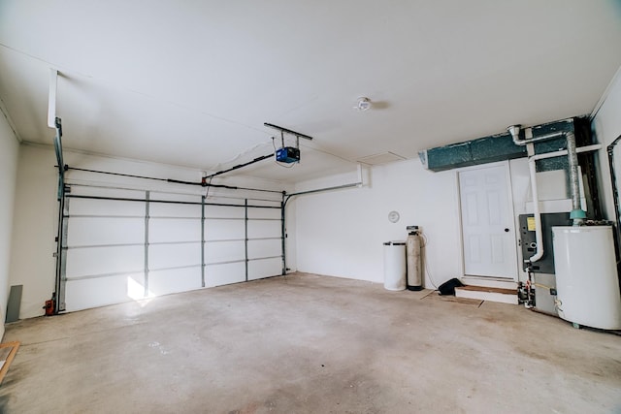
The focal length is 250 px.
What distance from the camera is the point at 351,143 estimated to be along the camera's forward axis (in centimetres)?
449

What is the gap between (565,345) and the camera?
8.63ft

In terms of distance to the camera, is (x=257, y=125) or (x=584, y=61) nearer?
(x=584, y=61)

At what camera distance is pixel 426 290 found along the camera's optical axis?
520cm

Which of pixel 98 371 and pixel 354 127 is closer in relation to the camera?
pixel 98 371

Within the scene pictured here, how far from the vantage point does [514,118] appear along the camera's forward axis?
3.61 meters

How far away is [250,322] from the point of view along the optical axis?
3.62 metres

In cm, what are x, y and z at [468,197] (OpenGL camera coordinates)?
(311, 19, -497)

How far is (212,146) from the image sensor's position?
4.58 m

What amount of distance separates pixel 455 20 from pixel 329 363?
304 cm

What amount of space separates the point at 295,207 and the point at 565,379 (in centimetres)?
694

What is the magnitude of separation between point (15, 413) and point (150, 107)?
300cm

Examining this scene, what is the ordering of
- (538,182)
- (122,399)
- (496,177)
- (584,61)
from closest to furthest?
(122,399)
(584,61)
(538,182)
(496,177)

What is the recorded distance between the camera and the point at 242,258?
22.5 feet

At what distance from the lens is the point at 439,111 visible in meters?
3.34

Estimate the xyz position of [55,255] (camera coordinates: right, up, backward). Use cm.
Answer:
(-438, -83, -434)

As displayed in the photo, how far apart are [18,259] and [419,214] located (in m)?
7.24

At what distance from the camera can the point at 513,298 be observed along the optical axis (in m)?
4.10

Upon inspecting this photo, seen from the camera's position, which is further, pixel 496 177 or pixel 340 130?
pixel 496 177

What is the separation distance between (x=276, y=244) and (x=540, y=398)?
6.49m

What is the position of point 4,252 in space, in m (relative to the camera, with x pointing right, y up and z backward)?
(-4.23, -0.63, -3.48)

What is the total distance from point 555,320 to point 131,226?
286 inches

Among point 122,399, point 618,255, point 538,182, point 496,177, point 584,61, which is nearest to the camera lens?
point 122,399
